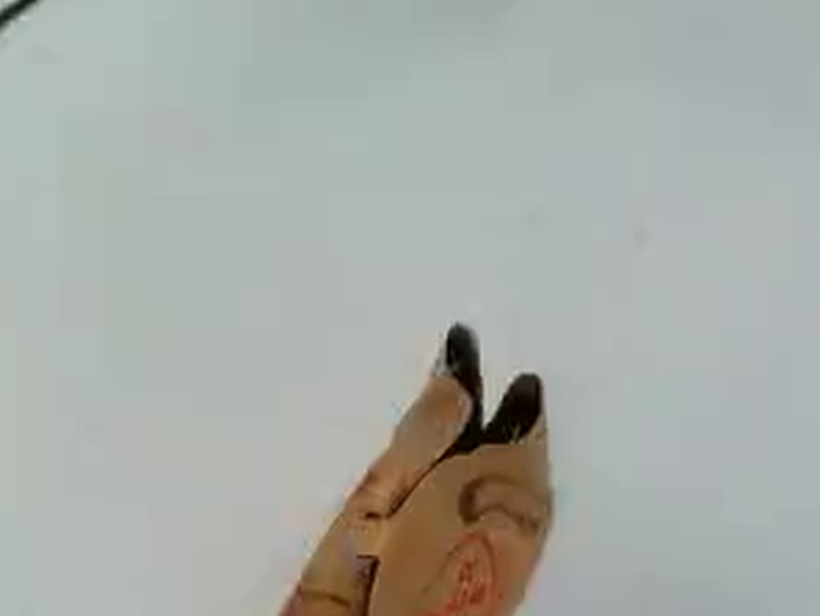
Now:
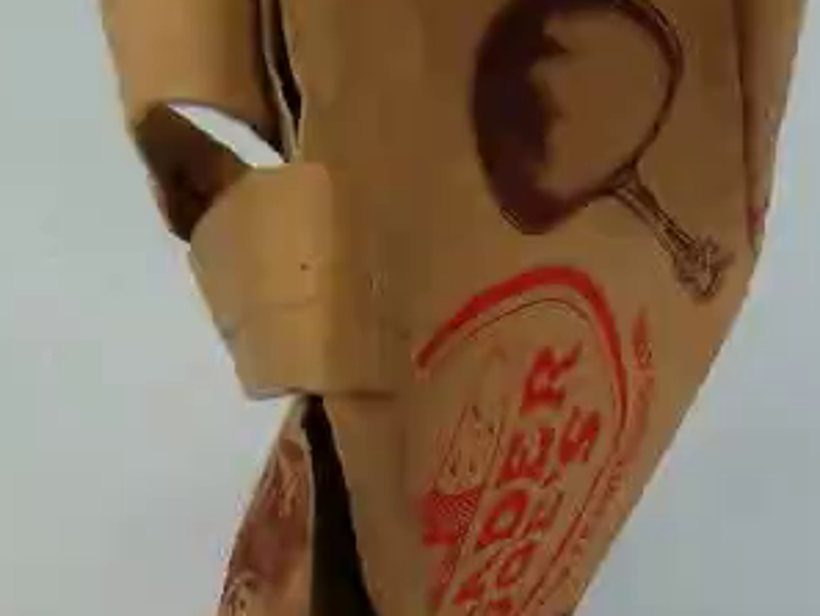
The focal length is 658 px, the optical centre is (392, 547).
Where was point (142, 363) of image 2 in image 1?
out of view
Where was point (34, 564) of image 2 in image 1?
out of view
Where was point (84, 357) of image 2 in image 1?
out of view
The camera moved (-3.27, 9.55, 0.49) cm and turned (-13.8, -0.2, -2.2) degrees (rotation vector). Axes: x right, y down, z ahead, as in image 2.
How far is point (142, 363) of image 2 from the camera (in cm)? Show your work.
Match in image 1: out of view, so can't triangulate
Depth by eye ~ 64.9 cm
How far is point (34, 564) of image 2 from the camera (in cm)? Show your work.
Match in image 1: out of view, so can't triangulate
Depth by eye ~ 69.2 cm
